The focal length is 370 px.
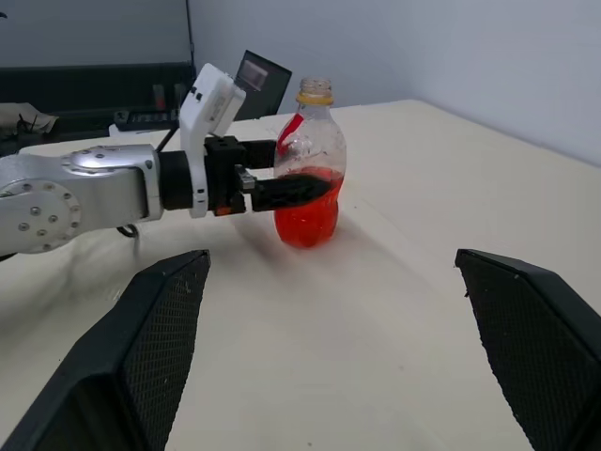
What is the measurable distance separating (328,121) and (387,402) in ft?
0.731

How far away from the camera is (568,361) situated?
0.063 metres

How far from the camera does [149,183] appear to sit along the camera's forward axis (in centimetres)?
28.5

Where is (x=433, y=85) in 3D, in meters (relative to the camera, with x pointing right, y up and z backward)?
(0.296, 0.303, -0.798)

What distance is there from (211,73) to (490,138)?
55.6 centimetres

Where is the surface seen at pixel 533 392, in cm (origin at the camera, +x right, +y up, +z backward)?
(4.6, -3.2, -7.1)

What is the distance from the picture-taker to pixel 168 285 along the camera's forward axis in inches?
2.92

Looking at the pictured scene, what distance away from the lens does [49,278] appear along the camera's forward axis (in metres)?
0.316

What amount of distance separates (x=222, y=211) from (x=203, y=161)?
0.178ft

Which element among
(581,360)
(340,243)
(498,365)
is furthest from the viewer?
(340,243)

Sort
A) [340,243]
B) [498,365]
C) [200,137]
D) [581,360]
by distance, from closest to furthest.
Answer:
[581,360]
[498,365]
[200,137]
[340,243]

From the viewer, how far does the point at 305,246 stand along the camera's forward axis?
1.209ft

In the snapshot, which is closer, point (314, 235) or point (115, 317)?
point (115, 317)

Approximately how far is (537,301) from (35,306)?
0.335 meters

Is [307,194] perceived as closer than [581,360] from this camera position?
No

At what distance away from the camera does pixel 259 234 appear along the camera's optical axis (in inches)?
15.10

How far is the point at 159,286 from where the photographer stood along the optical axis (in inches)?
2.86

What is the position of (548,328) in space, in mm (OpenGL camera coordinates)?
(46, -19, -67)

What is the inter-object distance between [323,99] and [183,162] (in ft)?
0.417

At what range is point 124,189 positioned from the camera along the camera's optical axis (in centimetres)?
27.7

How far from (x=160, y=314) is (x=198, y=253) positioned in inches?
1.10

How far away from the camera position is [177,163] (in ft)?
0.970

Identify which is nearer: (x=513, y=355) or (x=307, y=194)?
(x=513, y=355)
